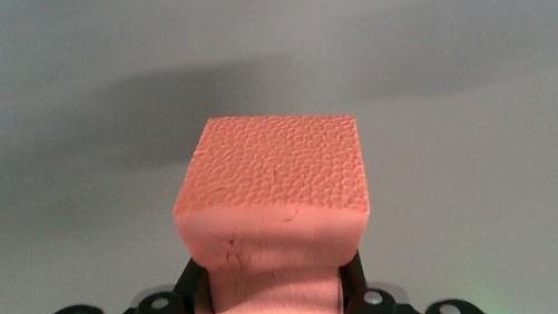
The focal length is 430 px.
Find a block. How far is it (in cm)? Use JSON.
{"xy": [272, 207], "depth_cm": 12.3}
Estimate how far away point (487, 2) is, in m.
0.292
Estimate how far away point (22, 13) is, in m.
0.271
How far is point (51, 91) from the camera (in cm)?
29.9
